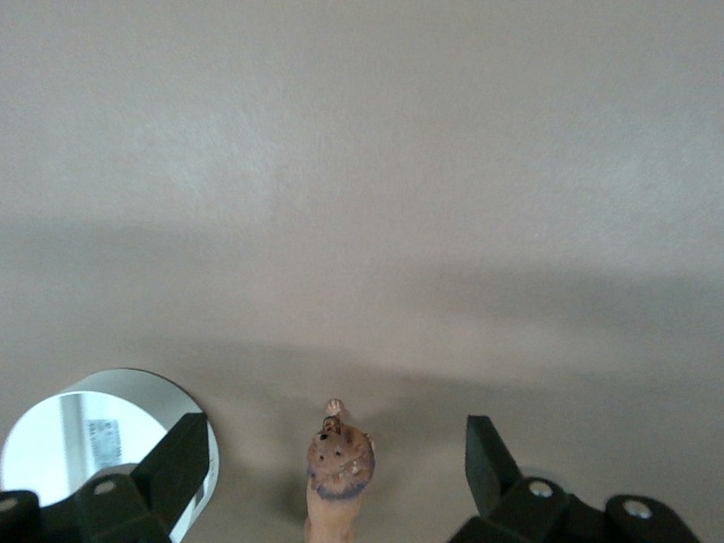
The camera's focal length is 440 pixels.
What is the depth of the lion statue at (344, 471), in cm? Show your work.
Actual size: about 3.2 cm
Endpoints: (306, 470), (373, 472)
Size in the image = sqrt((373 - 306)^2 + (472 - 470)^2) = 67 px
Distance from the camera = focal length * actual size / size in the image = 440 * 3.2 / 67 = 21.0 cm
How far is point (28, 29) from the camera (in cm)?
25.2
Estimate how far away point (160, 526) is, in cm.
8.4
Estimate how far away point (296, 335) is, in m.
0.26
